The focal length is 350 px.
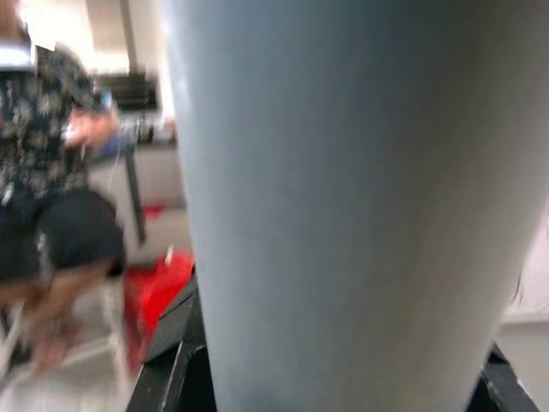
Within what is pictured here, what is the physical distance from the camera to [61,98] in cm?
99.6

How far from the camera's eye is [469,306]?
51mm

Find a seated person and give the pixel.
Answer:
(51,172)

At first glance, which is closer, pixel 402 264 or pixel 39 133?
pixel 402 264

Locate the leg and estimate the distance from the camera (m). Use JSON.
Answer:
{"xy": [343, 215], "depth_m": 0.045}

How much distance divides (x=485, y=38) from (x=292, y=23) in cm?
2.2

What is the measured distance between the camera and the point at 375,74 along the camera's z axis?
0.133 feet

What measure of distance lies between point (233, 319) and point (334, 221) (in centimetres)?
2.5

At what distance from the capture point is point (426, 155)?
0.138 feet

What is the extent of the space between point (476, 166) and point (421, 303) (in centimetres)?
2.0

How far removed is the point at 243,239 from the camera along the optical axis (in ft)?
0.171

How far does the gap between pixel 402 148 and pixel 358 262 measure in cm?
1.6

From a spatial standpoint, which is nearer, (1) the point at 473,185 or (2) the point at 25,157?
(1) the point at 473,185

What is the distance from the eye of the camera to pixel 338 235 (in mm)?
46

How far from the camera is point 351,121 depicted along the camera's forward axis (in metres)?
0.042

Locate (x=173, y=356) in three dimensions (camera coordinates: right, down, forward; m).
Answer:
(-0.019, 0.029, 0.065)

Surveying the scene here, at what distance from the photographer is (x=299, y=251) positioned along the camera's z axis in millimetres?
49

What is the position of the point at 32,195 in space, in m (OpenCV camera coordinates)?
(-0.692, -0.020, 0.990)

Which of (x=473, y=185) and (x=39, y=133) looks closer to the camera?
(x=473, y=185)
